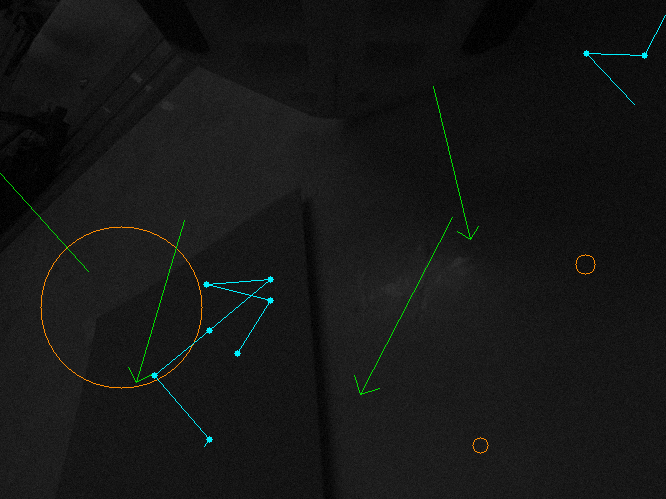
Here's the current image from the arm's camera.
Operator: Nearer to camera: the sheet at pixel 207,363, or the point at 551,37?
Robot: Going with the point at 551,37.
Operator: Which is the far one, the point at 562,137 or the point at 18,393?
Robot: I'd go with the point at 18,393.
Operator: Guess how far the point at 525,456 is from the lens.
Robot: About 5.0 cm from the camera.
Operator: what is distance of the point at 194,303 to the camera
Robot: 10.7 cm, roughly.
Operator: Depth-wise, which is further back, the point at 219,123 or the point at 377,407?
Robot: The point at 219,123 is more distant.
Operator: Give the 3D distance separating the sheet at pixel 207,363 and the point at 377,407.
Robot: Around 4.8 cm, point to point.
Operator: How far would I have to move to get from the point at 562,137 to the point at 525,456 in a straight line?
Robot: Somewhere around 4.5 cm.
